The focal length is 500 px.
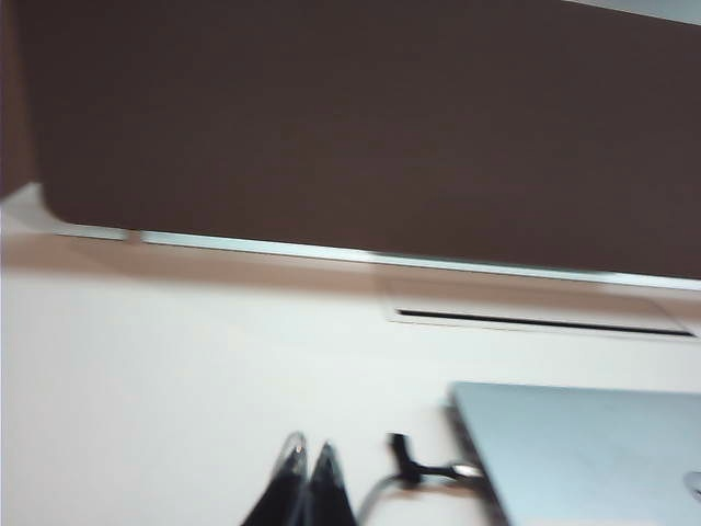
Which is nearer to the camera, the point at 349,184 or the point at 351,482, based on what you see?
the point at 351,482

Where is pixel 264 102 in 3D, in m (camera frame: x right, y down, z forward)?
(-0.107, -0.181, 0.558)

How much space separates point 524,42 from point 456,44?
7.6 centimetres

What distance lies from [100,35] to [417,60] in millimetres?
333

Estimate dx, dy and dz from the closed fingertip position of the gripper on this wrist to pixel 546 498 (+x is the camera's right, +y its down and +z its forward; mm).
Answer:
(128, 111, 224)

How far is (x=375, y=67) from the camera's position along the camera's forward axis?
55.1 centimetres

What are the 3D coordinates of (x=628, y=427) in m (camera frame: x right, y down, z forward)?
(0.213, 0.130, 0.396)

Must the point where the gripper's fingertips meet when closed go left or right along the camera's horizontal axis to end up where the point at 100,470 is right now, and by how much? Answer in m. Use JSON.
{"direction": "left", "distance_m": 0.155}

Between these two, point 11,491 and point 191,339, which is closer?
point 11,491

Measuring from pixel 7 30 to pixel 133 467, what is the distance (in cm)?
47.1

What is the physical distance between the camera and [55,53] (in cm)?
51.7

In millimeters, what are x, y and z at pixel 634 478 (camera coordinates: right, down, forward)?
(191, 148, 346)

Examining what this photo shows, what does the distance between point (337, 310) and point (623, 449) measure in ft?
0.968

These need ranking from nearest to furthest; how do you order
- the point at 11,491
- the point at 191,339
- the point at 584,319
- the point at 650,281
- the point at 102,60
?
the point at 11,491
the point at 191,339
the point at 102,60
the point at 584,319
the point at 650,281

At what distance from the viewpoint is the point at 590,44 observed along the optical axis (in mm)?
560

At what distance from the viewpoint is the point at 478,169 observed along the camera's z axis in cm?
62.0

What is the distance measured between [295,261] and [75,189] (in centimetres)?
27.2

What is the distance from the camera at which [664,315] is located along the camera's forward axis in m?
0.656

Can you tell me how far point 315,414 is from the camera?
0.390 metres

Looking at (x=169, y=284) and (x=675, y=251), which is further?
(x=675, y=251)

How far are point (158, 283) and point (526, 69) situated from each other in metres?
0.477

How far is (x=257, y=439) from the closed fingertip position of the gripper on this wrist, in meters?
0.285

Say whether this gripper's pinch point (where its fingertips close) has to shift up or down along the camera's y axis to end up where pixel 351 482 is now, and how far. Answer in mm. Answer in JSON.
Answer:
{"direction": "down", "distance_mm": 108}

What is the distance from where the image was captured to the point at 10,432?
0.333 meters

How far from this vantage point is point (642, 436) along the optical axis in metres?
0.388

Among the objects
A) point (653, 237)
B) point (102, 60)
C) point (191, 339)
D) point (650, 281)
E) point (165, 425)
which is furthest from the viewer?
point (650, 281)

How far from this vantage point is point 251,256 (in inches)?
25.46
